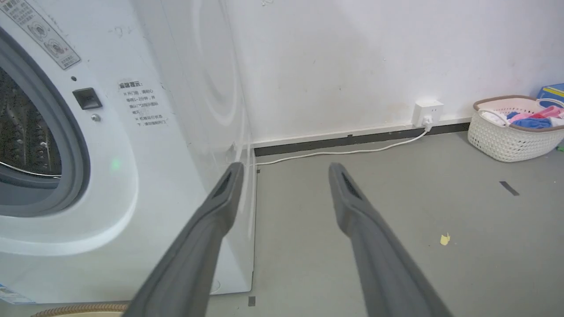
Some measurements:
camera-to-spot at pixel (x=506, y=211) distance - 0.574 metres
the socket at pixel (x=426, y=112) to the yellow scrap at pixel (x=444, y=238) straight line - 0.483 metres
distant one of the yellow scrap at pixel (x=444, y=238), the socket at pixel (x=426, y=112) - The socket
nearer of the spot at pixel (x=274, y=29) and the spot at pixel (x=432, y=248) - The spot at pixel (x=432, y=248)
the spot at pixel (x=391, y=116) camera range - 0.828 metres
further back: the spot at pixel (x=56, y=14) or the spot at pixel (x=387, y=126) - The spot at pixel (x=387, y=126)
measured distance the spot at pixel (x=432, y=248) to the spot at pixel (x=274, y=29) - 0.741 metres
